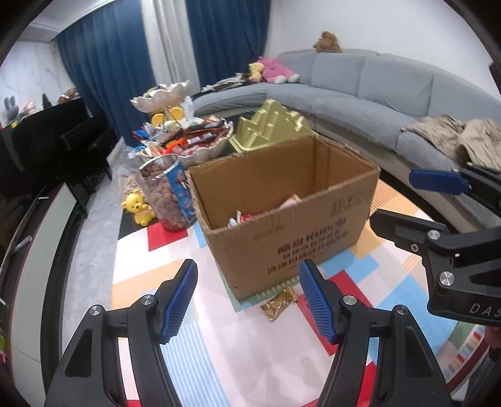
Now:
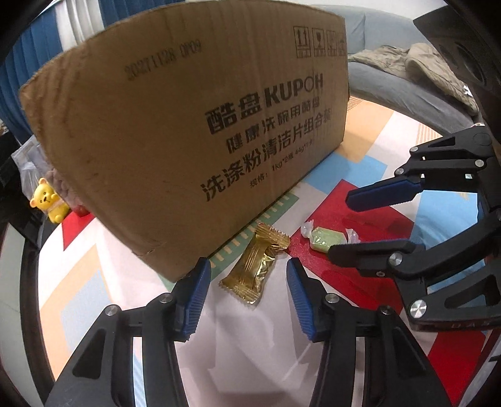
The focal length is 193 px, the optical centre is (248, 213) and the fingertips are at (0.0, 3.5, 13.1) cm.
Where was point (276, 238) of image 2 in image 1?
[292, 294]
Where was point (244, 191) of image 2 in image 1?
[285, 270]
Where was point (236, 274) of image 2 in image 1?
[269, 305]
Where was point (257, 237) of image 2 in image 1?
[284, 291]
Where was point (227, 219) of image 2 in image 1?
[273, 279]
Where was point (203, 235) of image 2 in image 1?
[259, 284]
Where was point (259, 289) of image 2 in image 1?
[276, 315]
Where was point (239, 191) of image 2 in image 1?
[283, 270]
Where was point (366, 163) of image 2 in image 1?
[365, 261]
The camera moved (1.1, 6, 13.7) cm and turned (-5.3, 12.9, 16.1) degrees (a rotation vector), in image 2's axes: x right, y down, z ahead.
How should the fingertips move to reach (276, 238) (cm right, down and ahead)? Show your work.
Same point in image 1: (292, 294)
Lens distortion: too large to triangulate
Depth by eye: about 13.2 cm
Right of the camera = (x - centre x) * depth / focal length = (276 - 248) * 13.2 / 193 = 1.9 cm
Down from the camera = (y - centre y) * depth / focal length = (238 - 213) * 13.2 / 193 = 1.7 cm
Offset = (right, down, depth) - fingertips = (1.9, 1.7, 13.2) - (0.0, 3.5, 13.1) = (1.9, -1.8, 0.1) cm
Is that point where the fingertips would close? maybe
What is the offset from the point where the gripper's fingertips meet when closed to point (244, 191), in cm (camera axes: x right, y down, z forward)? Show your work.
Same point in image 1: (285, 270)
Lens distortion: too large to triangulate
Depth by eye: about 12.3 cm
Right of the camera = (x - centre x) * depth / focal length = (244 - 248) * 12.3 / 193 = -0.3 cm
Down from the camera = (y - centre y) * depth / focal length = (191 - 213) * 12.3 / 193 = -1.4 cm
Offset = (right, down, depth) - fingertips = (-0.3, -1.4, 12.3) - (0.0, 3.5, 13.1) = (-0.3, -4.9, -0.8) cm
Is that point where the fingertips would close? no
